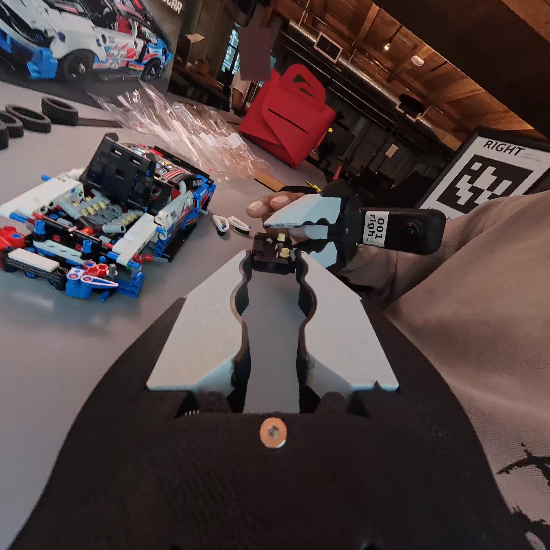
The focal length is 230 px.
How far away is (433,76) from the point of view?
491.3 cm

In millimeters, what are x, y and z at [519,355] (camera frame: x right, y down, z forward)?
(205, 68, 194)

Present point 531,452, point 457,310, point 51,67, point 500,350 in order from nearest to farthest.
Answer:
point 531,452 → point 500,350 → point 457,310 → point 51,67

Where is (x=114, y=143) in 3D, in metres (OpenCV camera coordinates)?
(-0.140, -0.115, 0.202)

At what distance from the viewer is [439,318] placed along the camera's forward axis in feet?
0.900

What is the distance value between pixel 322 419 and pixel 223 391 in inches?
1.26

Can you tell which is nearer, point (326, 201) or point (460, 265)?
point (326, 201)

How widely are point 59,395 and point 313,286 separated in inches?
6.22

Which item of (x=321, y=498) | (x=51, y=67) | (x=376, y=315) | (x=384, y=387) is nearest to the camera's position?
(x=321, y=498)

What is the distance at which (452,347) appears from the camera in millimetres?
241

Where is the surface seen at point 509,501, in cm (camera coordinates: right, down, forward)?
(15.5, 15.0, 15.3)

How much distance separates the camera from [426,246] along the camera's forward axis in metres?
0.225

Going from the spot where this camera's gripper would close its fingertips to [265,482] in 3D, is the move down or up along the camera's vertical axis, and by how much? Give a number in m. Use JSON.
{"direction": "down", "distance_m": 0.053}

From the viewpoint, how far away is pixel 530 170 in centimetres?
58.6

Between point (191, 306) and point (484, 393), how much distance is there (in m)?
0.253

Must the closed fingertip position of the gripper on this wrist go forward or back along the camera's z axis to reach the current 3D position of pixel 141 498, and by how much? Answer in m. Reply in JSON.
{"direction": "back", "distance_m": 0.111}

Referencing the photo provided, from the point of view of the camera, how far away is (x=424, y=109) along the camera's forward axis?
317.4 centimetres

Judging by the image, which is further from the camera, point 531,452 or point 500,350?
point 500,350

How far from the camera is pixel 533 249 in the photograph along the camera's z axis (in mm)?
244

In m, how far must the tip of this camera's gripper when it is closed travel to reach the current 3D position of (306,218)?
0.052

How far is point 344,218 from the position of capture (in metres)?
0.241

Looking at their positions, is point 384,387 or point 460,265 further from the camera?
point 460,265

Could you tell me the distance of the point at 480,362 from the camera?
213 millimetres

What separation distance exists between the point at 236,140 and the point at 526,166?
75.6 centimetres

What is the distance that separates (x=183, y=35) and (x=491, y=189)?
128.36 inches

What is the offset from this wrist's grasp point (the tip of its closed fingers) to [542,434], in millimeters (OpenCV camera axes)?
(184, 124, 6)

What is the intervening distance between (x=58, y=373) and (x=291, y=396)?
168 mm
